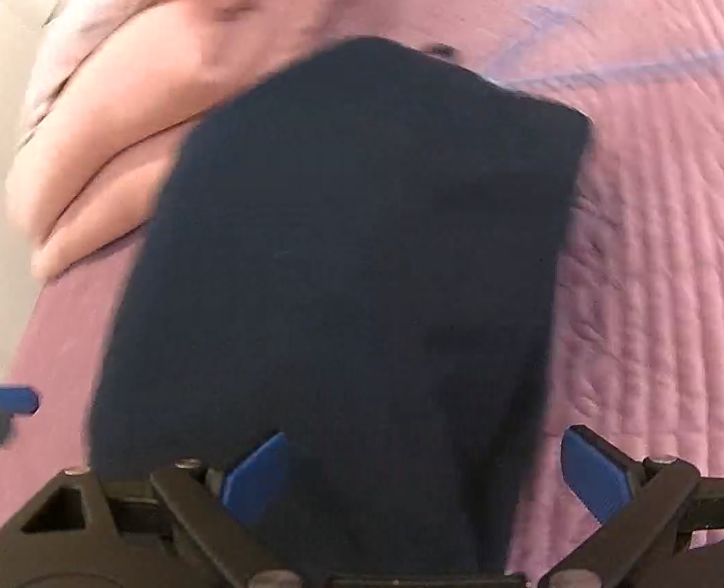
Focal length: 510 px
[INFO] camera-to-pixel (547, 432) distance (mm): 163
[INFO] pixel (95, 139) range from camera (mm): 425
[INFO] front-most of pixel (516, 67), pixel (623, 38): pixel (623, 38)
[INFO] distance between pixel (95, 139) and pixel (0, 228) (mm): 1168
